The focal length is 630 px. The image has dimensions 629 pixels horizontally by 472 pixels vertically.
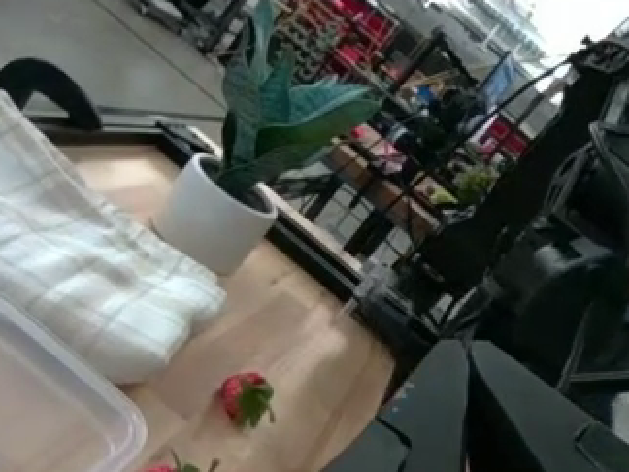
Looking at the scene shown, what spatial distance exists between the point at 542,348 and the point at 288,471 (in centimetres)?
19.5

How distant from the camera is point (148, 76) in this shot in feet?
15.380

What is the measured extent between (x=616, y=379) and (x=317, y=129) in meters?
0.466

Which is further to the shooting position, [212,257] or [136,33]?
[136,33]

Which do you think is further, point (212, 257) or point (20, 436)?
point (212, 257)

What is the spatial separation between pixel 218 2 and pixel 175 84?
97.2cm

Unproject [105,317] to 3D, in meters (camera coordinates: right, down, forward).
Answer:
(-0.123, 0.049, 0.399)

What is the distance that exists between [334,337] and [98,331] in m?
0.329

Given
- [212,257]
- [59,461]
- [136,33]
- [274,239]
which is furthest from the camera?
[136,33]

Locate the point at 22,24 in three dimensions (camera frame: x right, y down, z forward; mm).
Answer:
(-1619, -1188, 3892)

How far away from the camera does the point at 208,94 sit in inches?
206.85

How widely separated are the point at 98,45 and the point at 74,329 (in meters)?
4.510

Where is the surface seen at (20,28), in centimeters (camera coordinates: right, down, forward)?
(-159.2, -113.9, 380.2)

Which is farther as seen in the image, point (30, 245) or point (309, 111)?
point (309, 111)

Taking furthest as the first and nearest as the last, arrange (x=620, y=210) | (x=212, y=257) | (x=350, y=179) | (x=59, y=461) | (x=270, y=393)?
(x=350, y=179) → (x=212, y=257) → (x=270, y=393) → (x=620, y=210) → (x=59, y=461)

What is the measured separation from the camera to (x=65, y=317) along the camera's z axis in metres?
0.388

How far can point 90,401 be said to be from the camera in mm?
380

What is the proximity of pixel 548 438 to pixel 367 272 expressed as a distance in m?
0.806

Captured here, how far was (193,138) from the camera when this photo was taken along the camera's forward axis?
854mm

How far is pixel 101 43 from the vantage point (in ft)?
15.169

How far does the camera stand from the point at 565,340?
37.5cm

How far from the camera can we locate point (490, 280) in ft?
1.543

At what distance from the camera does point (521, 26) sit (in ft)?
15.000
